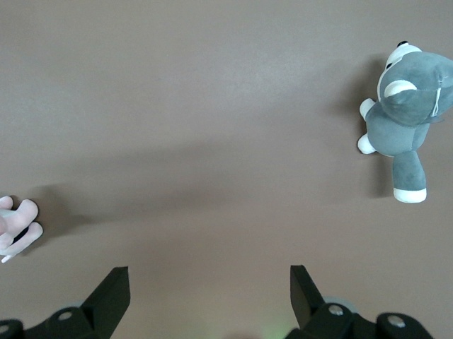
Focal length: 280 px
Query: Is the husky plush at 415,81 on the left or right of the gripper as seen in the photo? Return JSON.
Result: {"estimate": "right"}
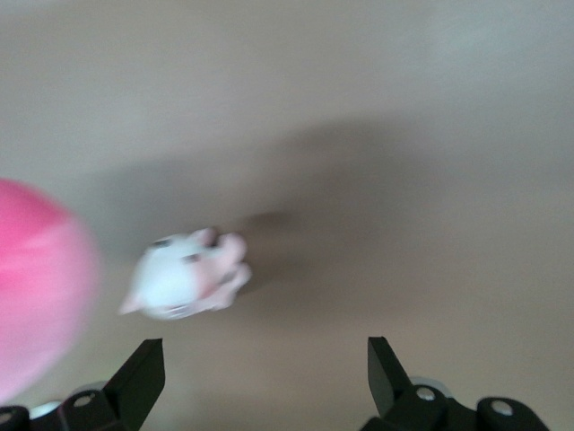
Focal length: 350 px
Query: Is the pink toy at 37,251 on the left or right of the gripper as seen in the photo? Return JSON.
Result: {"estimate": "left"}
